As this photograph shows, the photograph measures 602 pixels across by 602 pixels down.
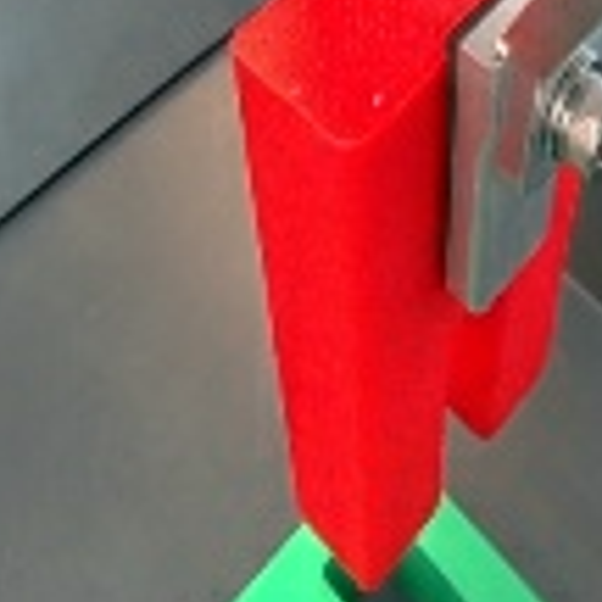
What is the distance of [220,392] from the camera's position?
45.3 cm

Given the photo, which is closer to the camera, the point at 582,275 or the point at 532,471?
the point at 532,471

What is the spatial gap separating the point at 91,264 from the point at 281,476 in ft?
0.50

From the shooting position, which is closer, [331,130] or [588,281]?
[331,130]

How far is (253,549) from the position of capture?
16.17 inches

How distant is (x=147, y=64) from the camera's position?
1.843 feet

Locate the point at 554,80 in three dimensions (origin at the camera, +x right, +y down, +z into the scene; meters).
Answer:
(0.031, -0.020, 0.106)

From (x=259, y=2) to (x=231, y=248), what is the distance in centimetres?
16.1

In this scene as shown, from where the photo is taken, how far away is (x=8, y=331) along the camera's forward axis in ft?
1.59

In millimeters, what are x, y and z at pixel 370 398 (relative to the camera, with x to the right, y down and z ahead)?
(12, 12, 144)

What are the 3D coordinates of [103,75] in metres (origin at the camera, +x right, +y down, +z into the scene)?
(-0.120, -0.103, 0.549)

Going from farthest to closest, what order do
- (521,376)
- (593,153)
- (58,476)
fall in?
(58,476) → (521,376) → (593,153)

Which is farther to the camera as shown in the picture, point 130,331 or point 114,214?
point 114,214

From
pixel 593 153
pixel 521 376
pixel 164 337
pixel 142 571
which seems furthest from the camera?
pixel 164 337

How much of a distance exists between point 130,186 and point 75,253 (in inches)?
1.81

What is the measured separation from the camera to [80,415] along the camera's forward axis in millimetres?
455

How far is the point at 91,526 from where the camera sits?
42.5 cm

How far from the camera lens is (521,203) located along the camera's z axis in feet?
0.42

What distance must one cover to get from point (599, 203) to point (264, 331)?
7.11 inches

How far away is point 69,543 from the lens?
0.42 m

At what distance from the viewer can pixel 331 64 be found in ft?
0.39

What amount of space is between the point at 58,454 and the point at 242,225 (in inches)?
5.49
